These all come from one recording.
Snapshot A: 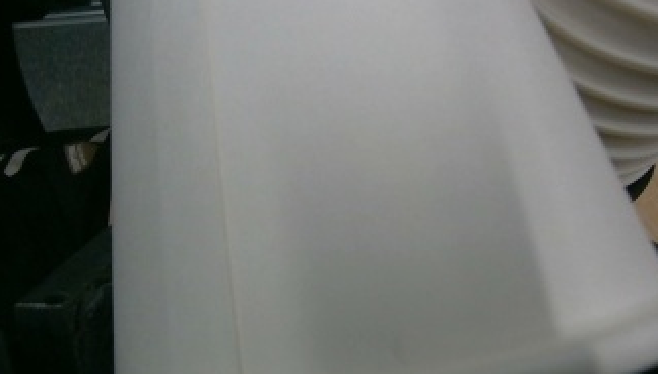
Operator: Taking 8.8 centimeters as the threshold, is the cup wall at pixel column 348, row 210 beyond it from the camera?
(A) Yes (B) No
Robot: B
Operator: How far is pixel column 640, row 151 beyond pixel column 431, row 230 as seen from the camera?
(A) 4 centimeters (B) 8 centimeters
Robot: B
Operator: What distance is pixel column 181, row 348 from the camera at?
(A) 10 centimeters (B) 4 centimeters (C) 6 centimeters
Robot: C
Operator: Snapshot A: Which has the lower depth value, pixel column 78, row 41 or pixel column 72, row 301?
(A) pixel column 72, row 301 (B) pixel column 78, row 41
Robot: A
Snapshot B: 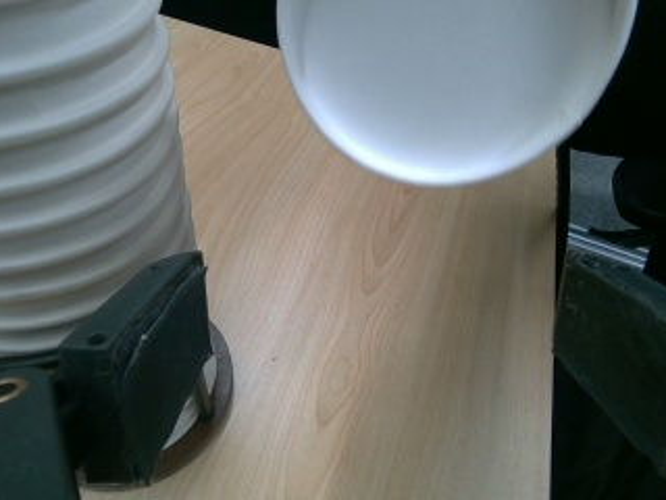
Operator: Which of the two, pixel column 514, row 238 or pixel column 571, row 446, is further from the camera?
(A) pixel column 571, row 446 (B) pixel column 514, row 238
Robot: B
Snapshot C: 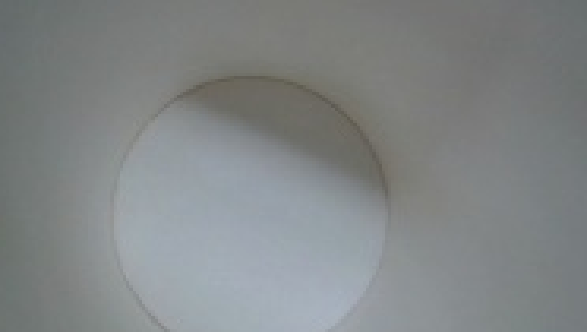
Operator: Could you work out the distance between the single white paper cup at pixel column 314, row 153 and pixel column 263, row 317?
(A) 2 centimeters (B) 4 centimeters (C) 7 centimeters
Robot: B
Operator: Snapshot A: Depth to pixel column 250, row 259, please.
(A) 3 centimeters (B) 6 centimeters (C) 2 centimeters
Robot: B
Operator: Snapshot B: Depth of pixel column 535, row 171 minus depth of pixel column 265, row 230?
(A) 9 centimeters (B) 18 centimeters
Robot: A
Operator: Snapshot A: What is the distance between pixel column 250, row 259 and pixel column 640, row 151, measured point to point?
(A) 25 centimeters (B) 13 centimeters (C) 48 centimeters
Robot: B
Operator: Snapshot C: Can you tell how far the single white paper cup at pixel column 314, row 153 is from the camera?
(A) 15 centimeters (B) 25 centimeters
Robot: A
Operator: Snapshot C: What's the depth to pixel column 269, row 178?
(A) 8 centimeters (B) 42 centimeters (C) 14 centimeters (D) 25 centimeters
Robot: C
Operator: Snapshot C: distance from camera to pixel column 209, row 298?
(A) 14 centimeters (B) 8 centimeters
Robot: A
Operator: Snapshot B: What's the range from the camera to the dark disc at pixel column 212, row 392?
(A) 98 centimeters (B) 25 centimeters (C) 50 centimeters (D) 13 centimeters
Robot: B
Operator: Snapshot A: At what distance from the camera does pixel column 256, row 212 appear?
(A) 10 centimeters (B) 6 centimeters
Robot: B
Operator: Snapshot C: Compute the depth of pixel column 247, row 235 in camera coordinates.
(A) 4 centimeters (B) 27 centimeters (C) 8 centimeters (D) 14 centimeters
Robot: D
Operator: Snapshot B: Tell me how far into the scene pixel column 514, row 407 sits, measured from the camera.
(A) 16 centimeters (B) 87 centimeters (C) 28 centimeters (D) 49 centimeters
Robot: C
